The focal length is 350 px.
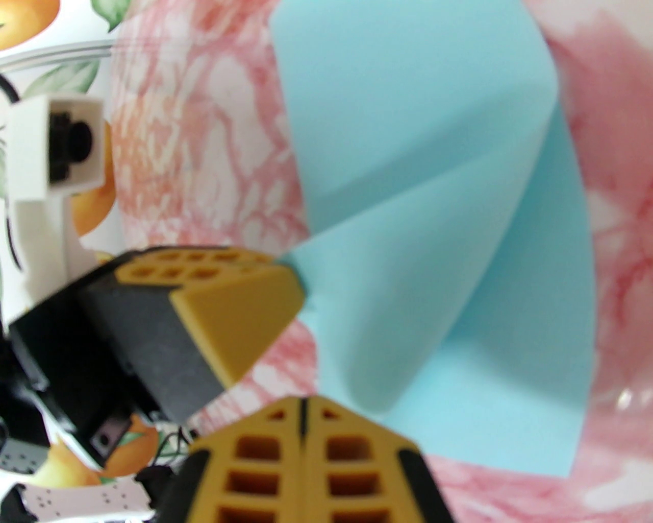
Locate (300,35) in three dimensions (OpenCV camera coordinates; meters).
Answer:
(-0.003, -0.087, 0.117)

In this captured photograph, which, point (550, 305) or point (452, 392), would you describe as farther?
point (452, 392)

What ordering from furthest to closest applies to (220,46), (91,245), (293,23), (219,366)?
(91,245)
(220,46)
(293,23)
(219,366)

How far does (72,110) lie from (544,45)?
0.508 ft

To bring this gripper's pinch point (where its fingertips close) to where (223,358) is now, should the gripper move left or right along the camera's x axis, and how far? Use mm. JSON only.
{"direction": "left", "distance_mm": 27}

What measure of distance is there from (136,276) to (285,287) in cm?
5.0

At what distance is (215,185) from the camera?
200mm

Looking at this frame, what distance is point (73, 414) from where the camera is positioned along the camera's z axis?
83mm

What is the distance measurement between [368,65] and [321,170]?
44mm

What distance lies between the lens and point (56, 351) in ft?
0.281

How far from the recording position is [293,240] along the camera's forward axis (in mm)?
151

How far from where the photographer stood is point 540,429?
0.074m

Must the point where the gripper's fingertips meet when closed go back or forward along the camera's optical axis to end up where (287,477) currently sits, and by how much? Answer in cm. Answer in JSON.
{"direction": "back", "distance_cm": 3.6}

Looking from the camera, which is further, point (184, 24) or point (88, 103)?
point (184, 24)

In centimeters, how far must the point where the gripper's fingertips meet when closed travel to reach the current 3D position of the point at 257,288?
4.3

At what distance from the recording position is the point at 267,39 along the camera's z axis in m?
0.133

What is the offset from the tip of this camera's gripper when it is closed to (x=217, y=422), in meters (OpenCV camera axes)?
(-0.110, 0.154, 0.264)

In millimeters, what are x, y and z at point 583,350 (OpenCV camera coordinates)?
(73, 26, 63)

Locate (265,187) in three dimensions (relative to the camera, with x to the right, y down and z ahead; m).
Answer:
(-0.020, -0.030, 0.160)

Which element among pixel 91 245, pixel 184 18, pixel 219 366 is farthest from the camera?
pixel 91 245

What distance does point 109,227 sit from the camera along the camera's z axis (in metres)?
0.595

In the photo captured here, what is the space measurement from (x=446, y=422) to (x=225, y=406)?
255 mm

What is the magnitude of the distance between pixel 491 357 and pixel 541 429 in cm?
3.2

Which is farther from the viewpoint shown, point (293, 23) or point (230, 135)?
point (230, 135)

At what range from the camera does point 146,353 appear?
0.095 meters

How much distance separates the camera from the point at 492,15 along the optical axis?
0.062 m

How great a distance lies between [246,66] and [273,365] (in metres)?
0.168
